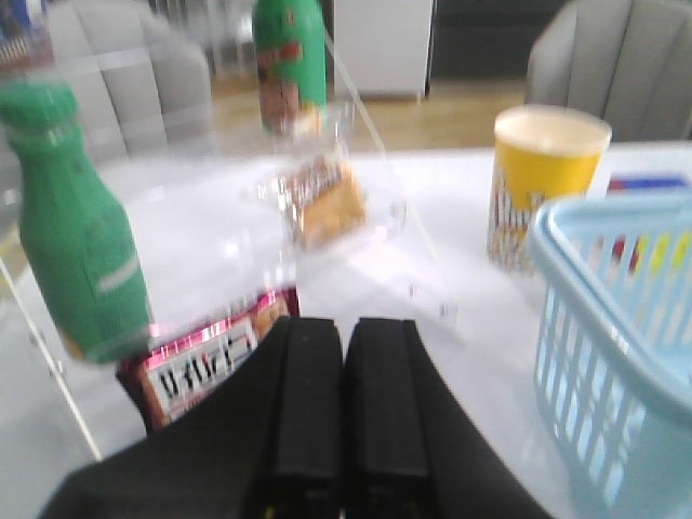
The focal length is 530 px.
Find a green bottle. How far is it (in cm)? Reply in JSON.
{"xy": [76, 235], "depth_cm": 32.9}
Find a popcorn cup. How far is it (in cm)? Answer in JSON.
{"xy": [551, 167], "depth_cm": 55.0}
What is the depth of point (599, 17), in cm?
154.3
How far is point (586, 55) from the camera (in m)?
1.566
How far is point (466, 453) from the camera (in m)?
0.075
